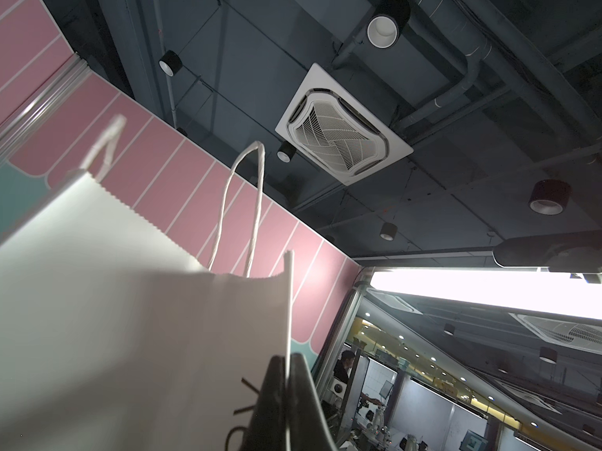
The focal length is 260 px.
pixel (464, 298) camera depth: 56cm
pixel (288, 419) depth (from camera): 7cm
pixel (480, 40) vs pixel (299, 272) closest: pixel (299, 272)
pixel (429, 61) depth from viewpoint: 166cm
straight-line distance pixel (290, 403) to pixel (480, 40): 175cm
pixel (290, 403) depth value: 7cm
